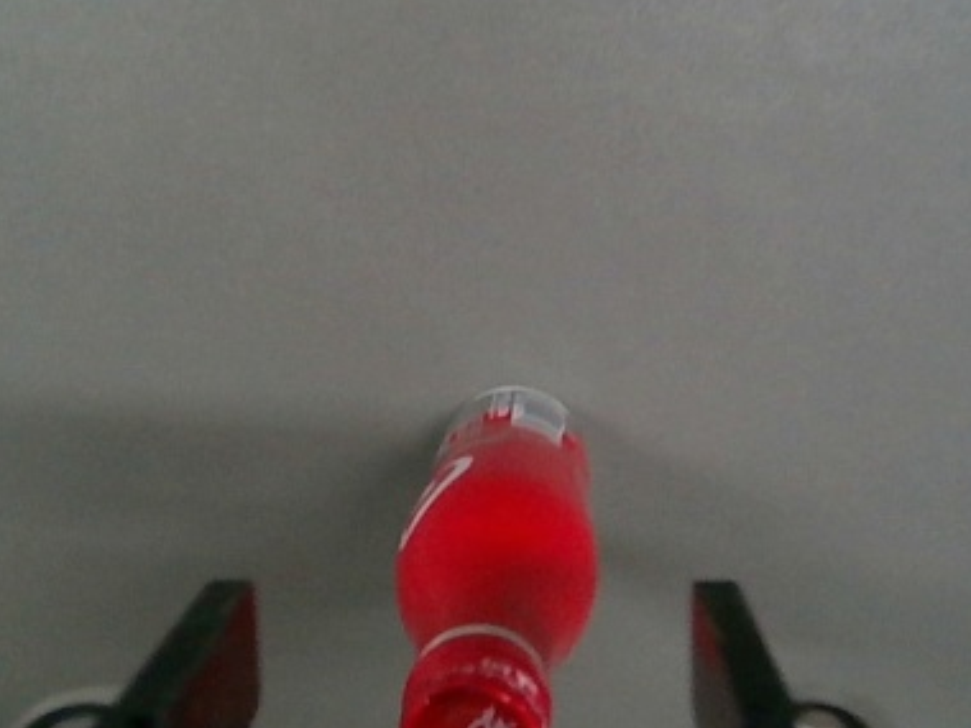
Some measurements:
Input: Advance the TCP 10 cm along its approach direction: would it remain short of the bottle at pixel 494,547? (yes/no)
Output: no
